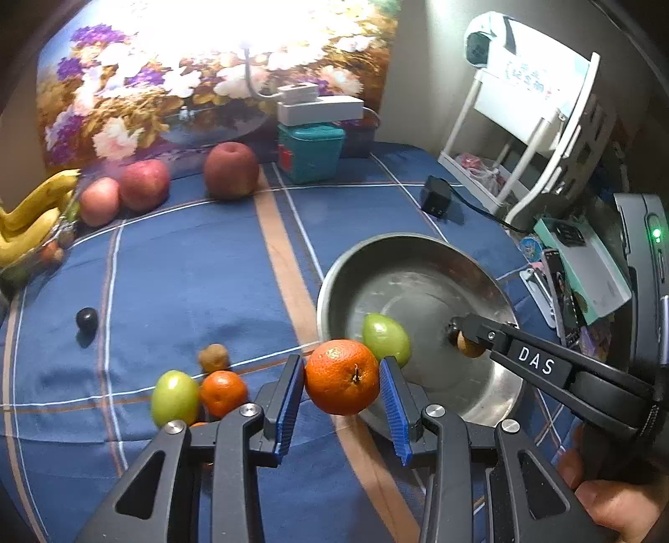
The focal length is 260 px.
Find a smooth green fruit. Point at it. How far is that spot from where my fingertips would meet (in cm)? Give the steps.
Where the fingertips would meet: at (338, 360), depth ~ 13.1 cm
Smooth green fruit: at (384, 336), depth ~ 20.6 cm
Ahead = object depth - fingertip depth = 20.6 - 13.1 = 7.5 cm
Right of the fingertips ~ 3.8 cm
Down from the fingertips ~ 0.0 cm
Distance = sqrt(ahead**2 + right**2 + down**2) = sqrt(7.5**2 + 3.8**2 + 0.0**2) = 8.4 cm
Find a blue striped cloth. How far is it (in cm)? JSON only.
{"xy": [187, 276], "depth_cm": 23.0}
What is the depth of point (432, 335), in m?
0.255
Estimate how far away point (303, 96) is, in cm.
25.5
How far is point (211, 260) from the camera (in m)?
0.246
